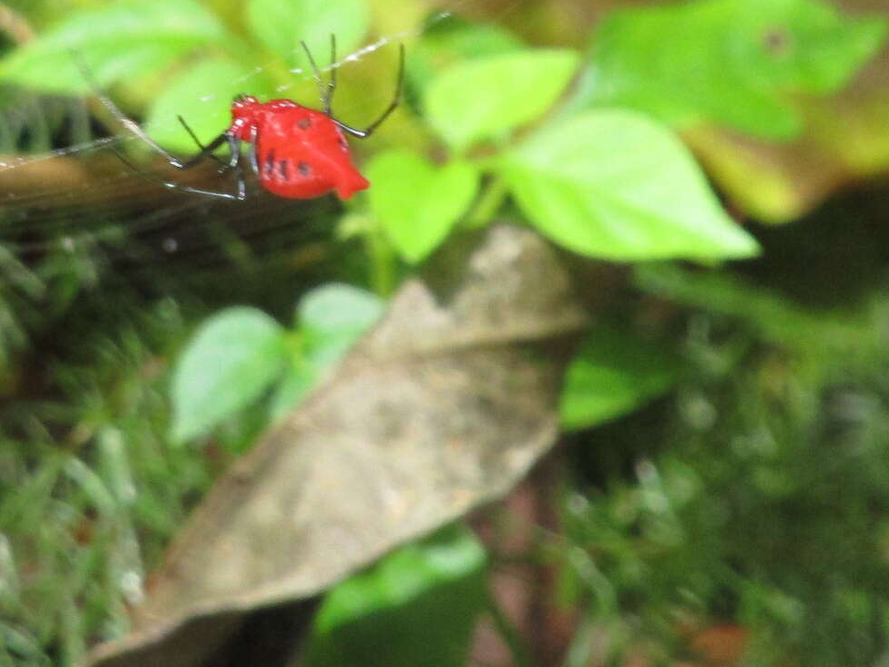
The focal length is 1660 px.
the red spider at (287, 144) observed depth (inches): 4.1
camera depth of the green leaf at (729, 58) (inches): 5.3
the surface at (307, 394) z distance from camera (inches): 5.2
